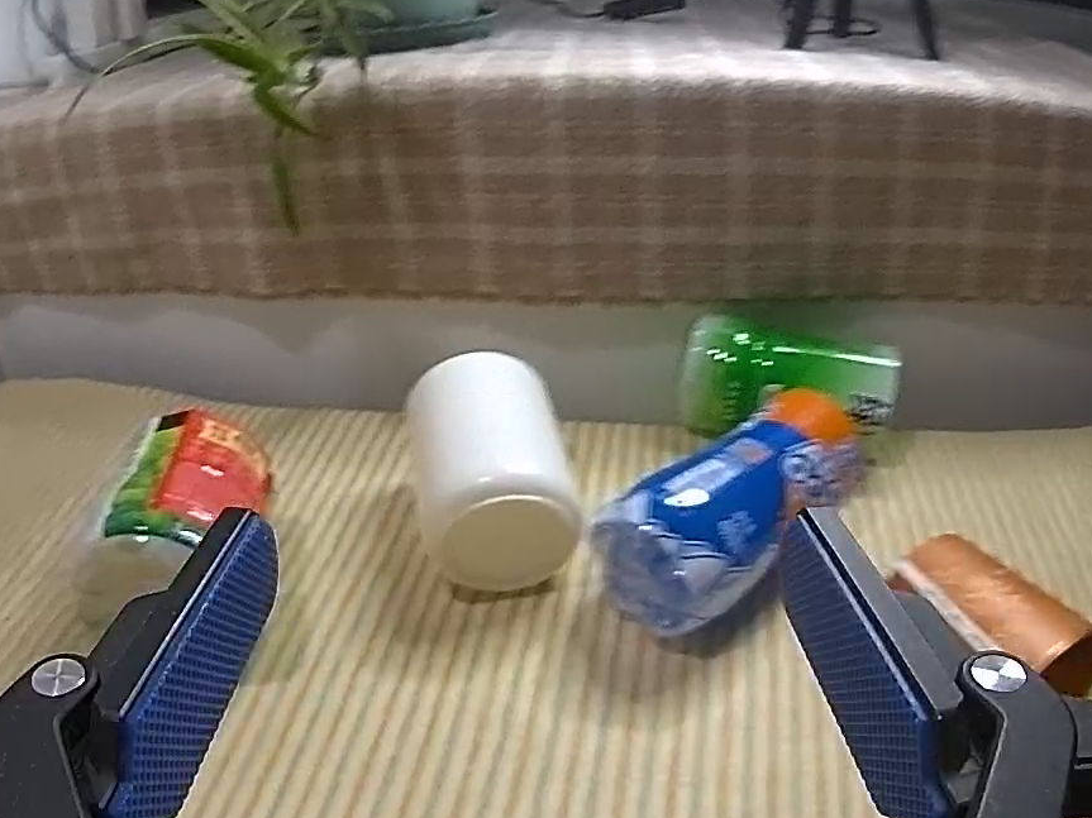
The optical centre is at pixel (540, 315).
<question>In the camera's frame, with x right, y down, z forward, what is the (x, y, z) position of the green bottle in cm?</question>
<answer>10.8, 3.0, 39.7</answer>
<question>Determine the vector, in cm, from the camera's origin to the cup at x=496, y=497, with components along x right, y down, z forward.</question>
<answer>-1.2, 7.4, 29.8</answer>
